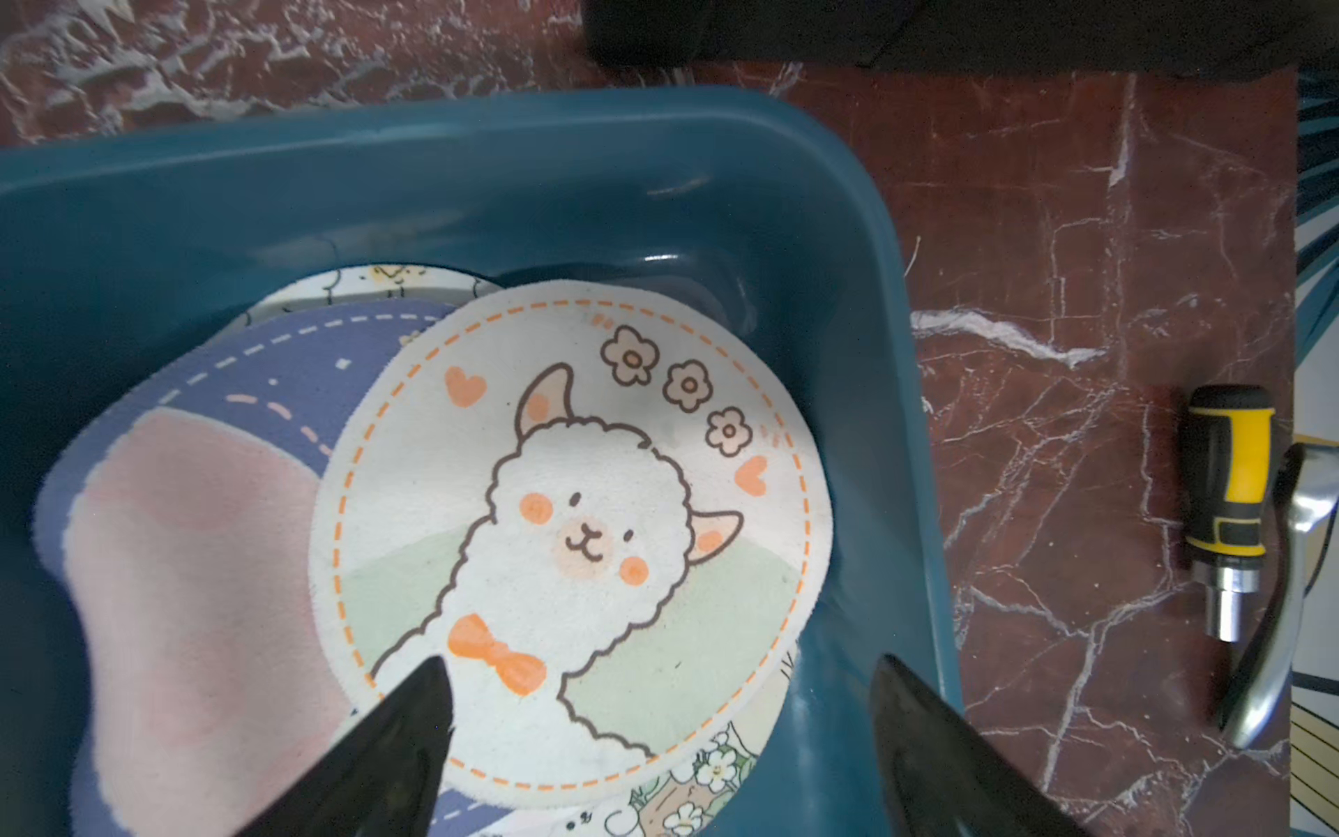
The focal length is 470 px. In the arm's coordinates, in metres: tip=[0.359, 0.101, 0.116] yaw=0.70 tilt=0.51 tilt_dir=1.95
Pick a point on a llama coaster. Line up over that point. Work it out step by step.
Llama coaster: at (572, 536)
Spot straight below the gripper: (624, 568)
Gap right in the picture ≈ -0.018 m
Gap up in the picture ≈ 0.011 m
Picture right, in the arm's axes = (cos(yaw), sin(yaw)) = (cos(0.70), sin(0.70)) = (0.765, 0.644)
Picture up, in the arm's axes = (-sin(yaw), cos(yaw)) = (-0.644, 0.765)
Move = gap right × picture right + gap up × picture up = -0.018 × (0.765, 0.644) + 0.011 × (-0.644, 0.765) = (-0.021, -0.003) m
New position = tip + move = (0.359, 0.101) + (-0.021, -0.003) = (0.338, 0.098) m
Distance to move = √((-0.021)² + (-0.003)²) = 0.021 m
Already lined up (within 0.02 m)? 0.021 ≥ 0.02, so no
